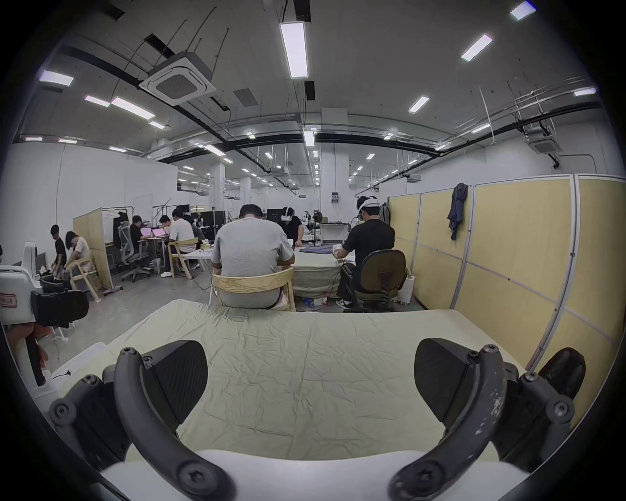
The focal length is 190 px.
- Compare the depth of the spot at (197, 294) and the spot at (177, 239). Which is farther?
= spot at (177, 239)
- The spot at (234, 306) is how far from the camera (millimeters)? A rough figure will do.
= 1076
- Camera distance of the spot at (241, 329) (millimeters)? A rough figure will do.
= 854
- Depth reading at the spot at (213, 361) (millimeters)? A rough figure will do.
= 603
